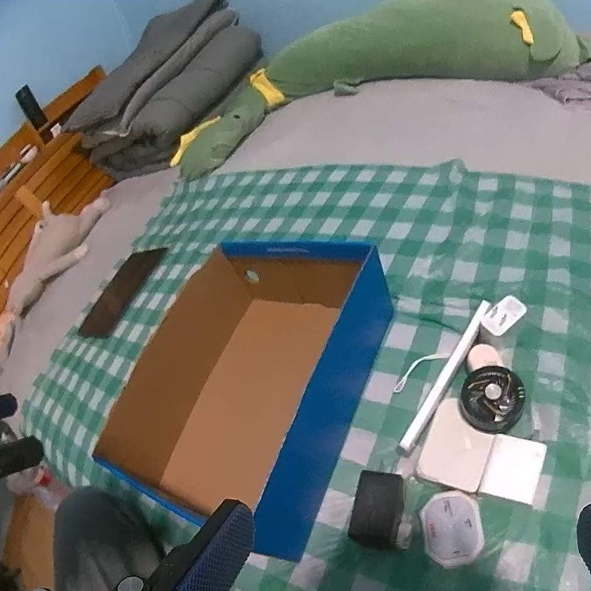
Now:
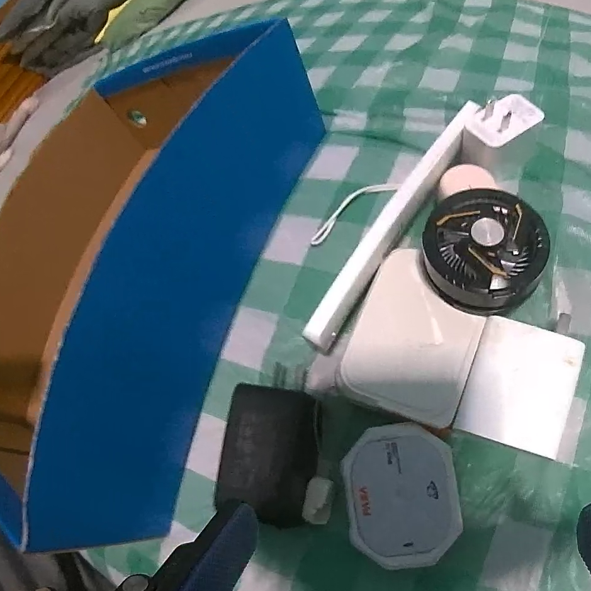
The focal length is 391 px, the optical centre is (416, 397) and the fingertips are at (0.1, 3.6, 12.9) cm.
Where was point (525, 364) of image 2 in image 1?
[514, 458]
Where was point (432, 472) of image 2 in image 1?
[468, 514]
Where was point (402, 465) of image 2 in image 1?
[452, 512]
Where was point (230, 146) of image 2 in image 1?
[353, 335]
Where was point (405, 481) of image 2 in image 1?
[454, 520]
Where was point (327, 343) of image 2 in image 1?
[410, 450]
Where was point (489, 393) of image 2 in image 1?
[496, 473]
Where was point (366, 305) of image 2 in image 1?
[430, 430]
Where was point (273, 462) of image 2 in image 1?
[385, 510]
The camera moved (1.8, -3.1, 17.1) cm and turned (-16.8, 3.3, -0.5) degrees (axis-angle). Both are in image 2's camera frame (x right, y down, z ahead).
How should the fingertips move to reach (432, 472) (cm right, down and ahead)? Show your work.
Match in image 1: (468, 514)
Lens distortion: too large to triangulate
Depth ≈ 17.3 cm
Right of the camera = (x - centre x) · depth / focal length = (432 - 416) · 17.3 / 391 = 0.7 cm
Down from the camera = (y - centre y) · depth / focal length = (472 - 397) · 17.3 / 391 = 3.3 cm
Offset = (right, down, depth) - fingertips = (0.7, 3.3, 17.3) - (0.1, 3.6, 12.9) = (0.6, -0.3, 4.4) cm
Would the fingertips close on that exact spot? no
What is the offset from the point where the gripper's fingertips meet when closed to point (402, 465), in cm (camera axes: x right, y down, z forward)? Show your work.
Match in image 1: (452, 512)
Lens distortion: too large to triangulate
Depth ≈ 17.5 cm
Right of the camera = (x - centre x) · depth / focal length = (402 - 416) · 17.5 / 391 = -0.6 cm
Down from the camera = (y - centre y) · depth / focal length = (465 - 397) · 17.5 / 391 = 3.0 cm
Offset = (right, down, depth) - fingertips = (-0.6, 3.0, 17.5) - (0.1, 3.6, 12.9) = (-0.7, -0.6, 4.6) cm
Would the fingertips close on that exact spot? no
